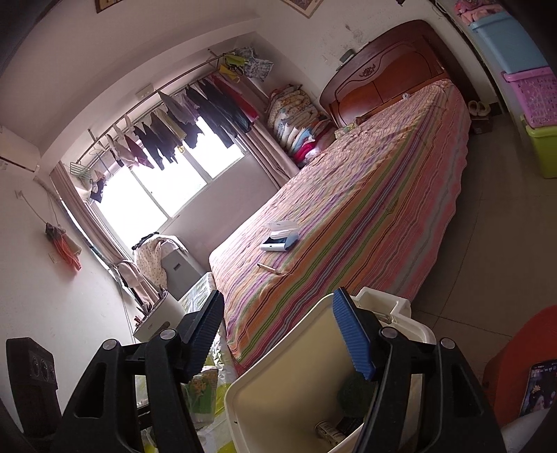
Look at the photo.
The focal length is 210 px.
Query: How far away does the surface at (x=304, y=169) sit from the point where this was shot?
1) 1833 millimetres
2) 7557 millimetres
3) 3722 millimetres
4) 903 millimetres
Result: 1) 1833 millimetres
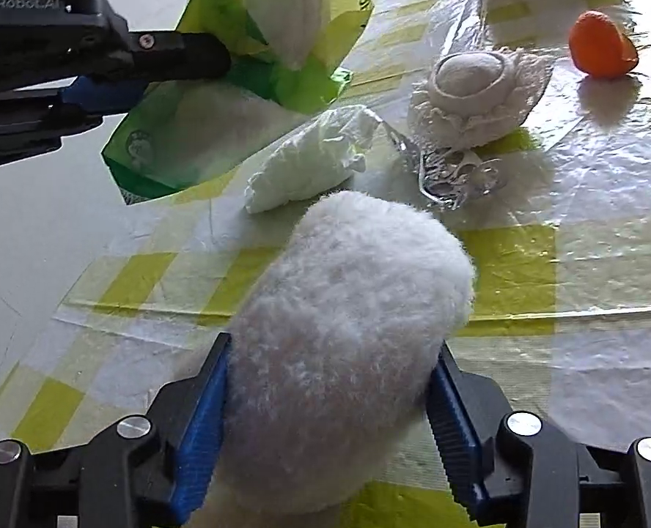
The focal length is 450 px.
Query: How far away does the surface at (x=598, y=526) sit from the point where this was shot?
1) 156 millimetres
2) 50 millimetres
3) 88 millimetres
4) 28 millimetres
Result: 3) 88 millimetres
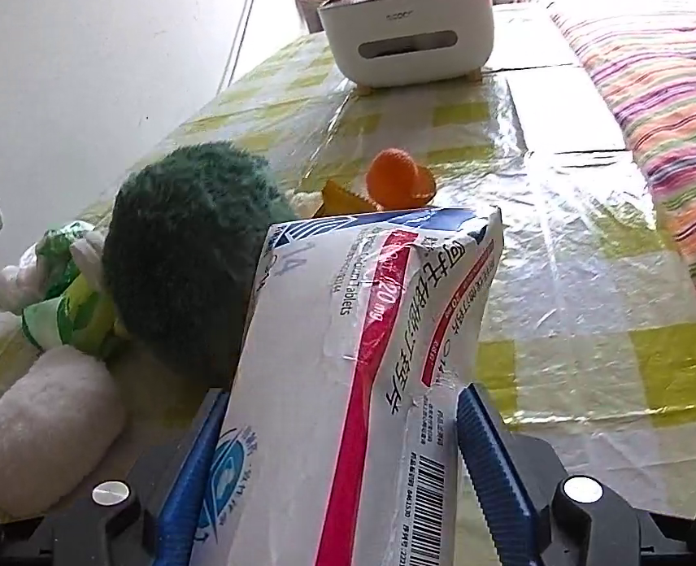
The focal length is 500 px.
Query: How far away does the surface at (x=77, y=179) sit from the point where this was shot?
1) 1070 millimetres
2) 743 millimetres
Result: 2) 743 millimetres
